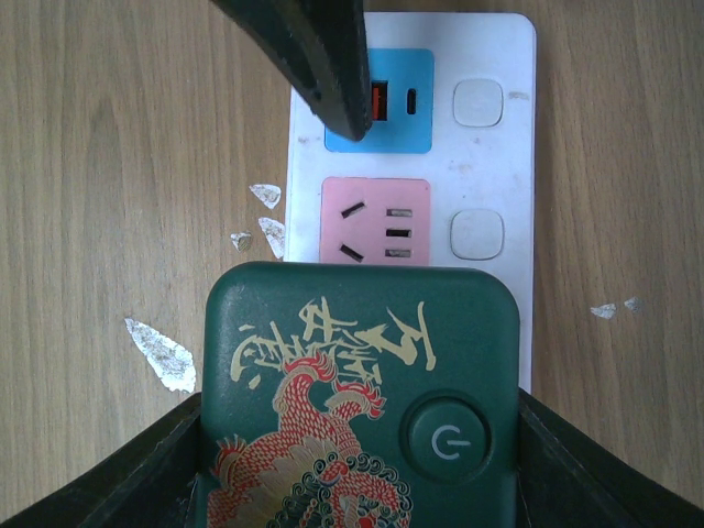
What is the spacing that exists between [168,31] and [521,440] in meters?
0.190

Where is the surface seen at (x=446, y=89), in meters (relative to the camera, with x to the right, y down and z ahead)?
(0.029, -0.056, 0.135)

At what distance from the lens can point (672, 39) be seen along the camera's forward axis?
0.539 feet

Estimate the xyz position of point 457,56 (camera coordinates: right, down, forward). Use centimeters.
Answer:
(3.3, -6.6, 13.6)

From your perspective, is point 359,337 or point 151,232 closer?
point 359,337

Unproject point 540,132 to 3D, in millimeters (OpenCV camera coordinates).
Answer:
(72, -51, 164)

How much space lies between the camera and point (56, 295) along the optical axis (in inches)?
6.63

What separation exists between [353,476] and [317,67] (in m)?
0.086

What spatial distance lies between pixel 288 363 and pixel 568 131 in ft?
0.480

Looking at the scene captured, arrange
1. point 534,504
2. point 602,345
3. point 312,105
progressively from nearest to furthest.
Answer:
1. point 534,504
2. point 312,105
3. point 602,345

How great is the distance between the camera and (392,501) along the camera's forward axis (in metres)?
0.072

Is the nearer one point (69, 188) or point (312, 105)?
point (312, 105)

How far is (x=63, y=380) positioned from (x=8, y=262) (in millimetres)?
52

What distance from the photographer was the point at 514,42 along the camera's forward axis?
0.135m

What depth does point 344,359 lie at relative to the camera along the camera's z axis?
74 mm

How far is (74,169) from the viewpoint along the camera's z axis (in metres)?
0.171

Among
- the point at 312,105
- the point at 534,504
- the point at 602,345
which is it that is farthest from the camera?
the point at 602,345

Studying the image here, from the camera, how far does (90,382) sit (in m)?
0.166

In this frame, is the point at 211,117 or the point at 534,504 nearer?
the point at 534,504

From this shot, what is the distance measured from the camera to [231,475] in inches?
2.91

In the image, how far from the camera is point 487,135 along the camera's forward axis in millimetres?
134

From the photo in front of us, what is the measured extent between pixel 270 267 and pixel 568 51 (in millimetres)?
156

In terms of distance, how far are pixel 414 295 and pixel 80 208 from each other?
0.509 feet
